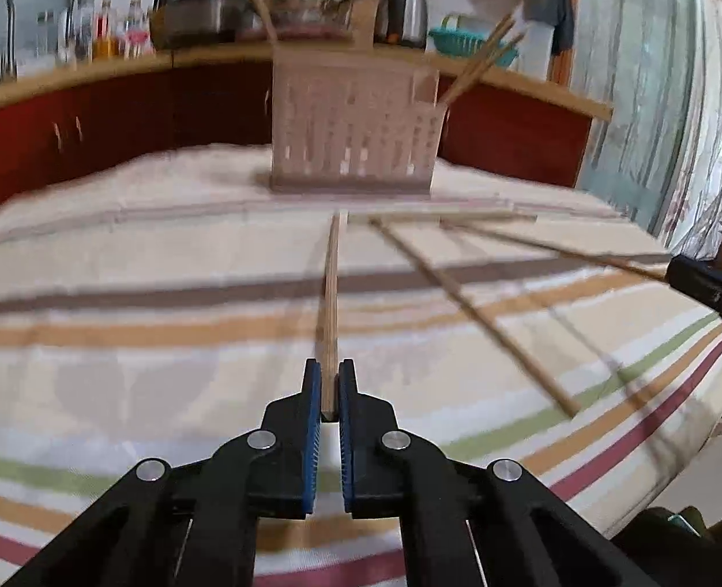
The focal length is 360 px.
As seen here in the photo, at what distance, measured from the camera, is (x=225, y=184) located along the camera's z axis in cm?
36.6

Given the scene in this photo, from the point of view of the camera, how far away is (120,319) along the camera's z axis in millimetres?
183

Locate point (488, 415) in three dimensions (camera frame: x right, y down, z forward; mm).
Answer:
(66, 62, 167)

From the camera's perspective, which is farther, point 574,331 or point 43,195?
point 43,195

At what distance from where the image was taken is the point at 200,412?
5.77 inches

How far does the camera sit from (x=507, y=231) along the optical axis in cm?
35.0

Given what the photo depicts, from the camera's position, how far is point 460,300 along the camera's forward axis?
9.51 inches

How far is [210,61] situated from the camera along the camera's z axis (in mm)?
726

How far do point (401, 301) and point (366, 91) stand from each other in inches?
8.25

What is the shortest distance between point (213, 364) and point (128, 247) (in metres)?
0.15

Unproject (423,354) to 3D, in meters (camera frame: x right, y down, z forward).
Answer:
(0.036, 0.034, 0.198)

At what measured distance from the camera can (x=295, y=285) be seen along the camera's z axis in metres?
0.23

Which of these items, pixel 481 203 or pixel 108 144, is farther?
pixel 108 144

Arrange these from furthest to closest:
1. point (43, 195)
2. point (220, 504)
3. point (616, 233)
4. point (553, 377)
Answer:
point (616, 233)
point (43, 195)
point (553, 377)
point (220, 504)

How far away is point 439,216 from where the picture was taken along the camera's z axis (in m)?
0.35

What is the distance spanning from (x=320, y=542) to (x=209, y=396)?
0.09 meters

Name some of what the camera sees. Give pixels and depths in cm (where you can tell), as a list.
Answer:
- chopstick (330, 309)
- basket (356, 133): 32.9 cm

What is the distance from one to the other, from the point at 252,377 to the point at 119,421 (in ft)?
0.24
